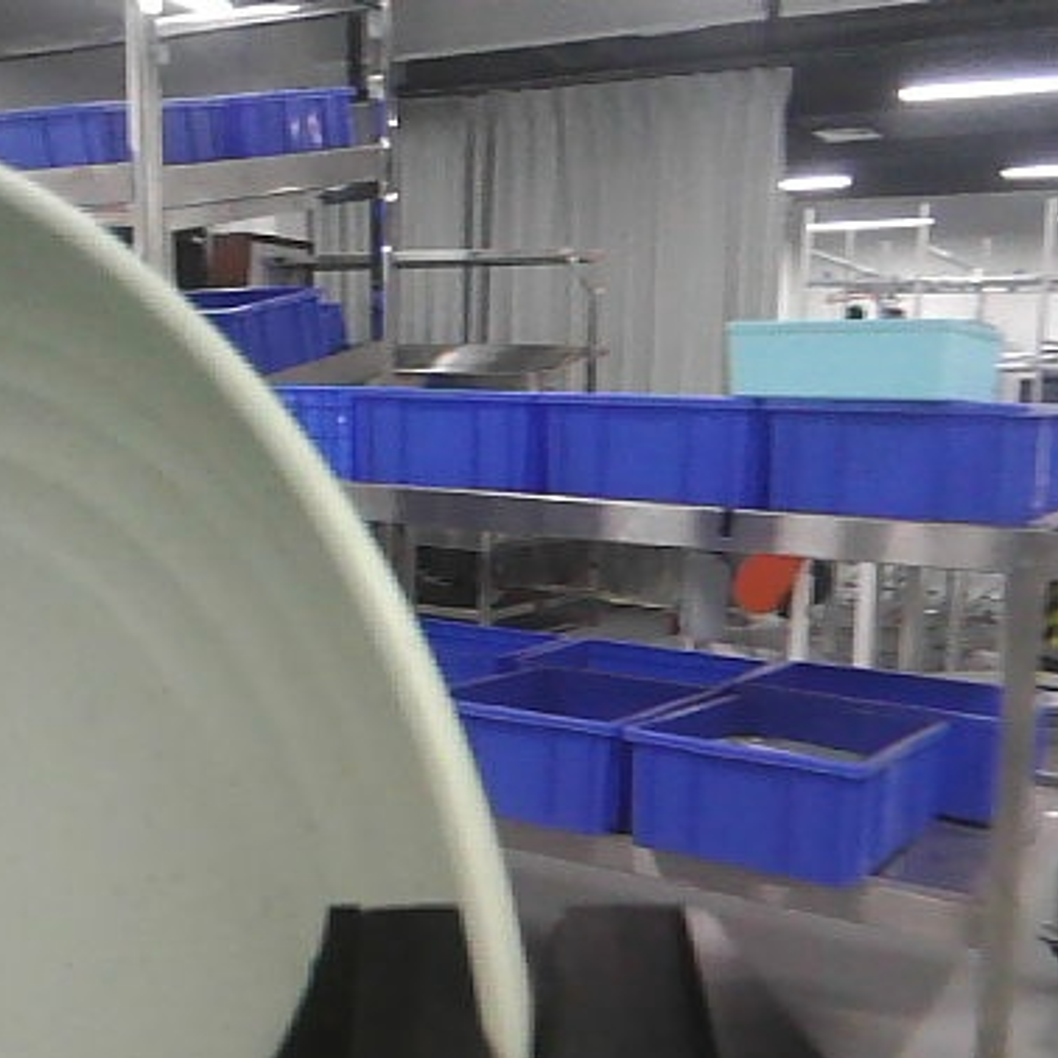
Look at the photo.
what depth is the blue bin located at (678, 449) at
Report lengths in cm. 171.6 cm
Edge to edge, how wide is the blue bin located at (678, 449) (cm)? 12.6 cm
